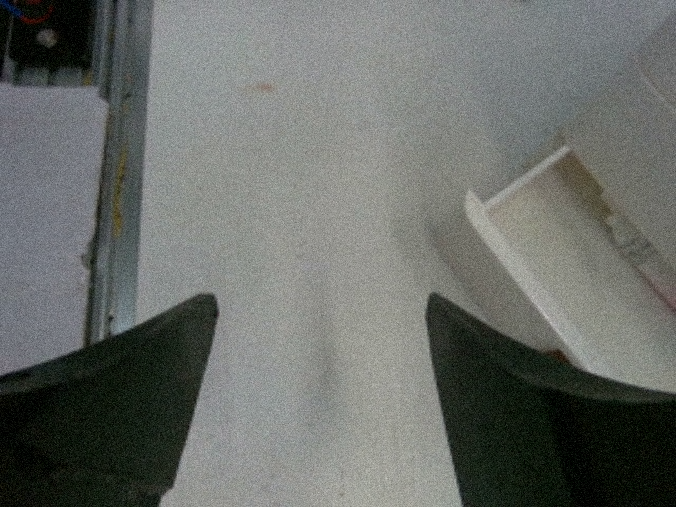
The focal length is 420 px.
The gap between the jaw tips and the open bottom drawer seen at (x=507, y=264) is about 0.18 m.
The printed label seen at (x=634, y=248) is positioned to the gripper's right.
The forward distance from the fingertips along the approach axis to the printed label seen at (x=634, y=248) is 0.14 m.
